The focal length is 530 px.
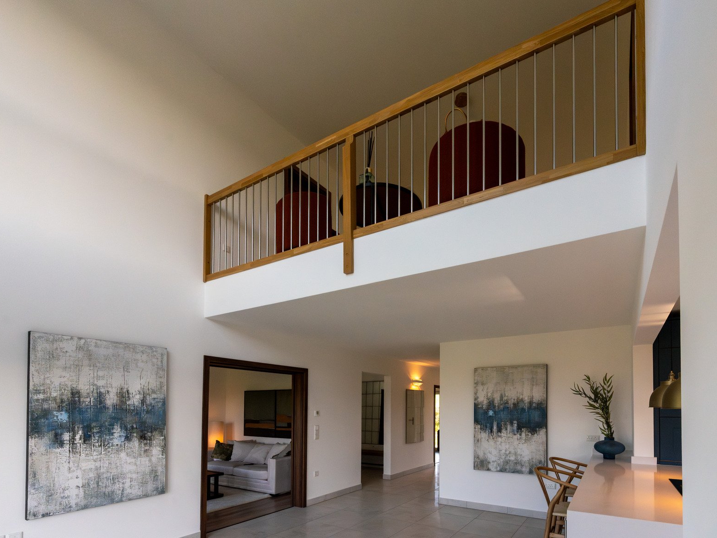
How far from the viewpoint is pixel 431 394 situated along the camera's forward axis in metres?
12.1

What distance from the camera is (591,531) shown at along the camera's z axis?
123 inches

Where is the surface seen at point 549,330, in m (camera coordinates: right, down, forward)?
(2.47, 0.80, 6.78)

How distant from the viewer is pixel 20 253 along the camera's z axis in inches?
176

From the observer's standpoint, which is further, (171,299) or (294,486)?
(294,486)

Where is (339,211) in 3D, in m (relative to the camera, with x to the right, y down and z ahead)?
(-0.30, -0.91, 8.41)

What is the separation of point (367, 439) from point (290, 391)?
116 inches

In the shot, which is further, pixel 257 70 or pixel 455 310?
pixel 257 70

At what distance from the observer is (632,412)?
5.99 meters

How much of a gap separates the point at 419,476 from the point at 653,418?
18.2 feet

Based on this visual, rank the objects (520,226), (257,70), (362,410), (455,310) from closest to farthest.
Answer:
(520,226)
(455,310)
(257,70)
(362,410)

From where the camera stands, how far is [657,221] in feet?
6.89

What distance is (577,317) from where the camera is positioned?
225 inches

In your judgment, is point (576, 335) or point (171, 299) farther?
point (576, 335)

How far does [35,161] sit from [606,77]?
6.56m

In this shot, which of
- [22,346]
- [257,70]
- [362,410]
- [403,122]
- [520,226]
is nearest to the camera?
[520,226]

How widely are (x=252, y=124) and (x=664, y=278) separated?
18.8 feet

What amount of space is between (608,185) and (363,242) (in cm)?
196

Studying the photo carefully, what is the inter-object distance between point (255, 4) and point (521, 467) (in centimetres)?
640

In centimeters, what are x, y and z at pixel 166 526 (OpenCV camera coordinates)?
(-189, 253, 527)

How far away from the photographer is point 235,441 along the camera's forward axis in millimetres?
9911

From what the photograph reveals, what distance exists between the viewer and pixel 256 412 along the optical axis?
1113 cm

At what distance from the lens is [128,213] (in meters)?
5.35
